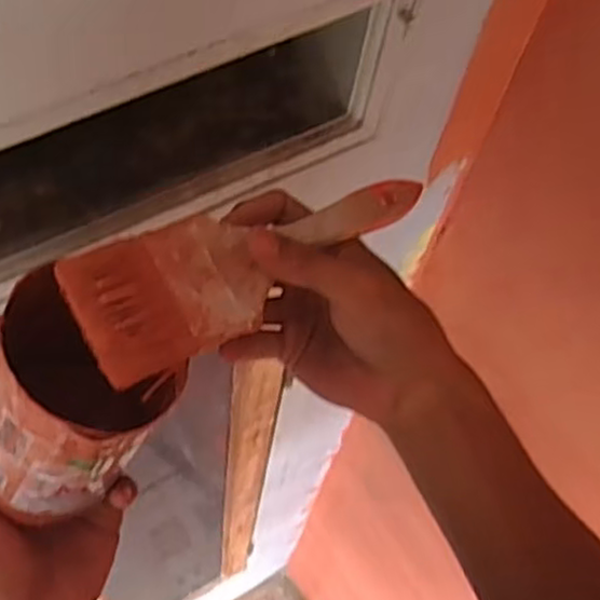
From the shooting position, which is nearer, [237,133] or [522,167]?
[237,133]

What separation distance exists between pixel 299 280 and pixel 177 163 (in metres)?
0.20

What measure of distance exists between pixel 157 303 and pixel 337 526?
5.400 feet

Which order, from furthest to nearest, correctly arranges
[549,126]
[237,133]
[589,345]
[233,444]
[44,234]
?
1. [233,444]
2. [589,345]
3. [549,126]
4. [237,133]
5. [44,234]

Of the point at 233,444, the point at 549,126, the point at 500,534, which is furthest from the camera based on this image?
the point at 233,444

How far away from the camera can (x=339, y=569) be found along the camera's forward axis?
1955 mm

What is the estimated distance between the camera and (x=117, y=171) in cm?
51.9

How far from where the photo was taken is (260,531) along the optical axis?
71.07 inches

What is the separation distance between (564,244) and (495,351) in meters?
0.18

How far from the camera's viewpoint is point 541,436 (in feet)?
2.72

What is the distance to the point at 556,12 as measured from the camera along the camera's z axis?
573 mm

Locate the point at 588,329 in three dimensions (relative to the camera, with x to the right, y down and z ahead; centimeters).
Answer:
(26.3, 2.6, 71.7)

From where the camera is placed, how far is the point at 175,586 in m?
2.37

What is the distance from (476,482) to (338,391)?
0.289 feet

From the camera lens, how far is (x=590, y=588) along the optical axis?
42.5 centimetres

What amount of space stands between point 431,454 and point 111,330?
183mm

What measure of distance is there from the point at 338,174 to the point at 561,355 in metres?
0.30

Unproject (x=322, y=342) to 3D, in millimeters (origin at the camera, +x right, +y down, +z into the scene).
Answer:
(11, 22, 409)

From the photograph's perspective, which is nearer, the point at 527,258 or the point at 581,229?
the point at 581,229

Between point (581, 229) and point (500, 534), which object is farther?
point (581, 229)

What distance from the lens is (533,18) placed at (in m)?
0.59

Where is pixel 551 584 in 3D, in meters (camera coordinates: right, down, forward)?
(0.135, 0.153, 0.429)

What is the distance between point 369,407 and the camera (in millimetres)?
401
